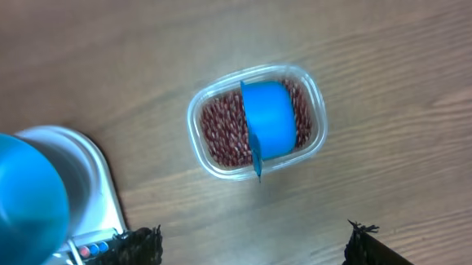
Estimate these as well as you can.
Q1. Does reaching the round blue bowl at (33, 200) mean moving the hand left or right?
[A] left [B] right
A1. A

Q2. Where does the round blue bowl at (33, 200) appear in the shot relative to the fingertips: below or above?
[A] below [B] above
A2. B

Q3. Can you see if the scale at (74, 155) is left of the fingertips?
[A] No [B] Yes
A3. B

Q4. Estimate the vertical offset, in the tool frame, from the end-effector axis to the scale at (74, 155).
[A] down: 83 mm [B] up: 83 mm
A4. A

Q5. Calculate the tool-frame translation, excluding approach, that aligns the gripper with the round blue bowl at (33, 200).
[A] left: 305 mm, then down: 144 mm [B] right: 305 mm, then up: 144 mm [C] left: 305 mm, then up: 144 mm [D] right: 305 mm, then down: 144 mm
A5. A

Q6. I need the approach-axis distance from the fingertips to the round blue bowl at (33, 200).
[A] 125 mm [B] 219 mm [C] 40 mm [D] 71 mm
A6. B

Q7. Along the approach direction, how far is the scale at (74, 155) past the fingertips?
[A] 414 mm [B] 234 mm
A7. B

